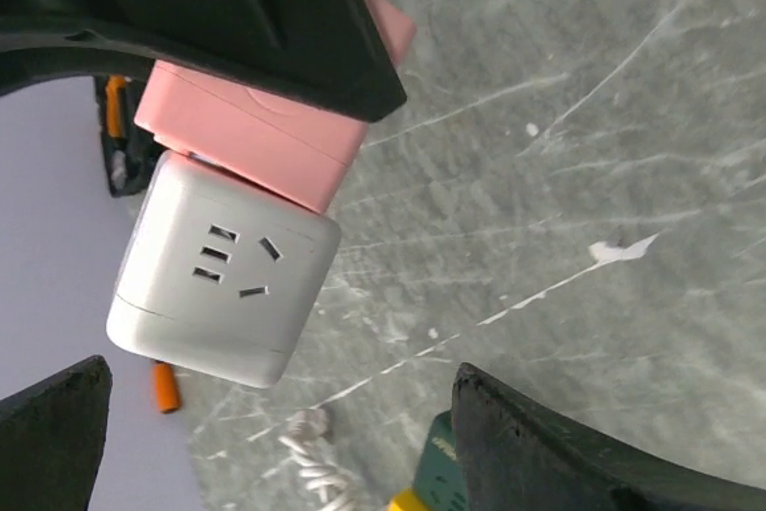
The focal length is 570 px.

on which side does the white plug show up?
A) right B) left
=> B
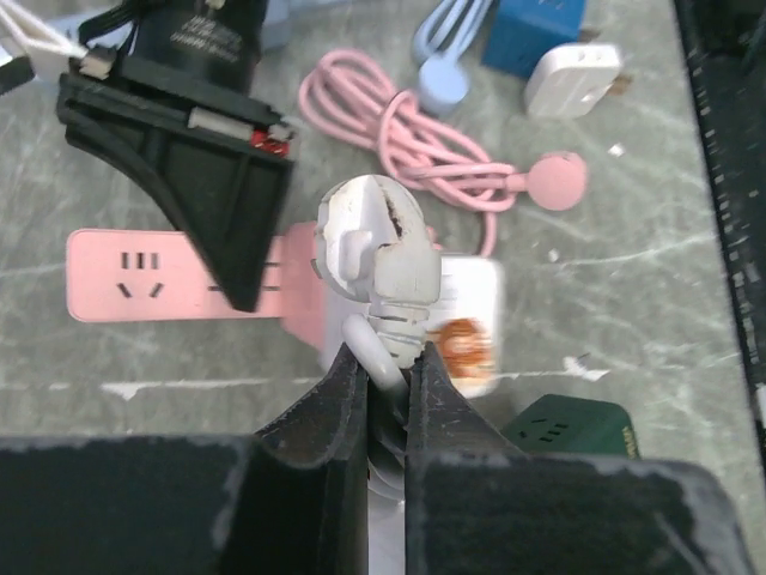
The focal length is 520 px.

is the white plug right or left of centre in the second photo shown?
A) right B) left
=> A
